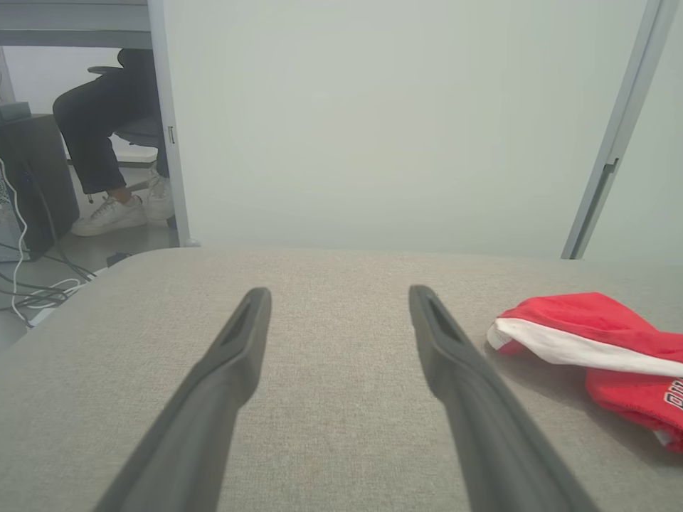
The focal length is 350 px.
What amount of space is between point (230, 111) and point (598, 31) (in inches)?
31.10

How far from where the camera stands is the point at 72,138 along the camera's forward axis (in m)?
1.313

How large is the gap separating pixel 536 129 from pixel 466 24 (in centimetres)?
27.3

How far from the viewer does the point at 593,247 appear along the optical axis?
91.0cm

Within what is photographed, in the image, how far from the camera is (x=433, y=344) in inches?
3.21

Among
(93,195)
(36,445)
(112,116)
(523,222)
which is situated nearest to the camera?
(36,445)

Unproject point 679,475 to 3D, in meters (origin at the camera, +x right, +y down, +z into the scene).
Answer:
(0.249, 0.161, 0.232)

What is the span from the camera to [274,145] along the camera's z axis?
31.22 inches

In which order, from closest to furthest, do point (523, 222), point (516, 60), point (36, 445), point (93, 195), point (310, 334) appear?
point (36, 445), point (310, 334), point (516, 60), point (523, 222), point (93, 195)

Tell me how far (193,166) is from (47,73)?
2.356m

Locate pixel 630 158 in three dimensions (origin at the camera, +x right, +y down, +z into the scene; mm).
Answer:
(694, -236, 817)

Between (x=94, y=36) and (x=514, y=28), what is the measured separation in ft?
2.952

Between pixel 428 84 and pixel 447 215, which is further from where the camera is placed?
pixel 447 215

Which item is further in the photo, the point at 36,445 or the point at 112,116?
the point at 112,116

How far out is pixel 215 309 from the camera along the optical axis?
37.4 cm

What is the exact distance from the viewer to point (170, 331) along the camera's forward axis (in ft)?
1.126

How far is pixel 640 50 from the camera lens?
2.385ft

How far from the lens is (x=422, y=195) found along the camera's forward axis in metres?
0.845

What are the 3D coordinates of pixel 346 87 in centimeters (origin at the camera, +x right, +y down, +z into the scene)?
(1.2, -35.3, 74.8)

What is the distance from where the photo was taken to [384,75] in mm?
740

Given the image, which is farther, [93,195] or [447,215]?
[93,195]

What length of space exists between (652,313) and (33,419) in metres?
0.640

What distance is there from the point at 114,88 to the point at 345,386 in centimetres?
149.8
